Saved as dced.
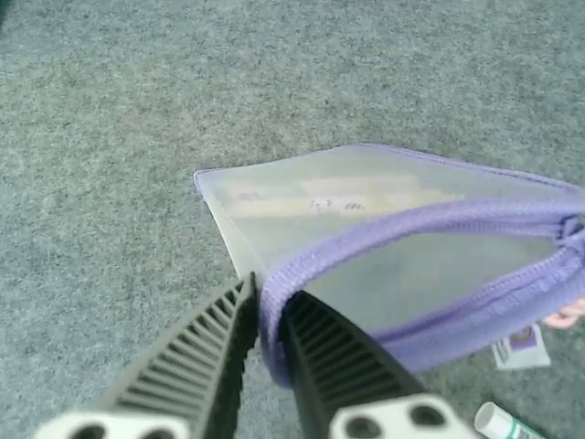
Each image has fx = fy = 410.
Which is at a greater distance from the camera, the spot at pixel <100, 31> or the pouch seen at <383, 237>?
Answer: the spot at pixel <100, 31>
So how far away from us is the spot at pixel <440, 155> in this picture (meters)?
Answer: 0.320 m
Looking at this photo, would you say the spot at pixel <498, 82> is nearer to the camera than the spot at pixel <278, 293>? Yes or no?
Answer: no
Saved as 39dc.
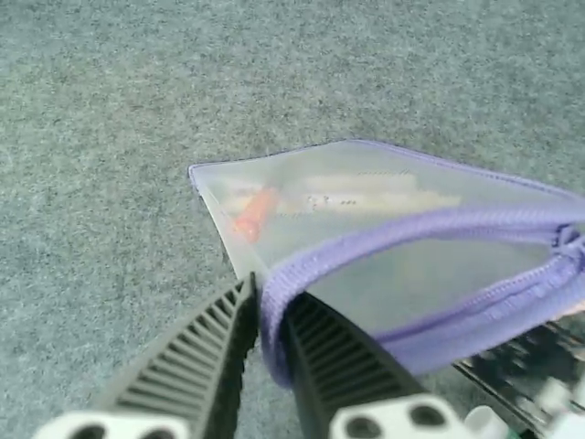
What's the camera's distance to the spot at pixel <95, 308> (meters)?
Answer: 0.278 m
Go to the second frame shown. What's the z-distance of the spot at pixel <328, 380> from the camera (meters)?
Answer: 0.088 m
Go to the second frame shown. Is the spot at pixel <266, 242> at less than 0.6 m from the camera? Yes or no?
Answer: yes
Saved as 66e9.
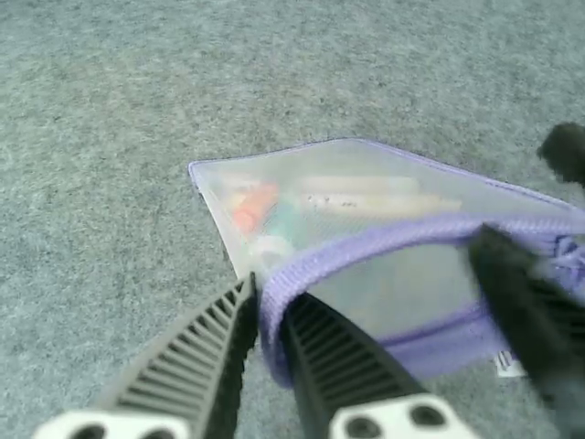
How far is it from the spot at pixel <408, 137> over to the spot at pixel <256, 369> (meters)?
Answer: 0.205 m
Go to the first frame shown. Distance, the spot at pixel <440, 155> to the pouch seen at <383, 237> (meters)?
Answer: 0.226 m
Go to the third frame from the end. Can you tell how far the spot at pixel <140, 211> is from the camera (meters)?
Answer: 0.301 m
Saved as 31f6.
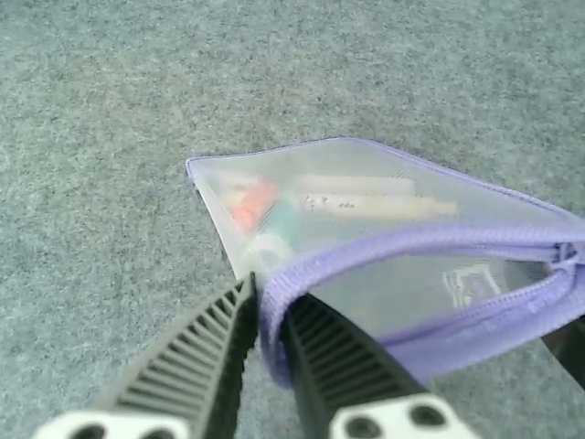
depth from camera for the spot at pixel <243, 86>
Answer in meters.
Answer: 0.328 m
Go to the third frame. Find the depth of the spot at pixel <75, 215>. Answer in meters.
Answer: 0.293 m
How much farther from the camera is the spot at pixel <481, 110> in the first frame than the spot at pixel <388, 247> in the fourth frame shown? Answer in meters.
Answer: 0.214 m
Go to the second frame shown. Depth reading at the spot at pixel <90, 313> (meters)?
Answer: 0.276 m
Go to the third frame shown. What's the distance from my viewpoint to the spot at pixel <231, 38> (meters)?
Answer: 0.340 m
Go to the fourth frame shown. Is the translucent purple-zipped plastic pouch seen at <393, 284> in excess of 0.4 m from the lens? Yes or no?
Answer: no
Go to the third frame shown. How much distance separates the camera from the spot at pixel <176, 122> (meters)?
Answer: 0.317 m
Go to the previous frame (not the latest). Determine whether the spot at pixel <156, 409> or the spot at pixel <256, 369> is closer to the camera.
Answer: the spot at pixel <156, 409>
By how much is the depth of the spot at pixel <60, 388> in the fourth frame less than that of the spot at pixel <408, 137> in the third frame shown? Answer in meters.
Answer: 0.060 m
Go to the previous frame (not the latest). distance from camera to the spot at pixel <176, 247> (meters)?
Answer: 0.290 m
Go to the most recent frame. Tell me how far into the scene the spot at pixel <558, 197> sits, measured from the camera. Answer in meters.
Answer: 0.313 m
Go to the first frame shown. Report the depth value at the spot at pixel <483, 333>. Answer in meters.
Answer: 0.146 m
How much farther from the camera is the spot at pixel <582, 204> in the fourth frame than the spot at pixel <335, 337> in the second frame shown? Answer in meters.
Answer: 0.210 m
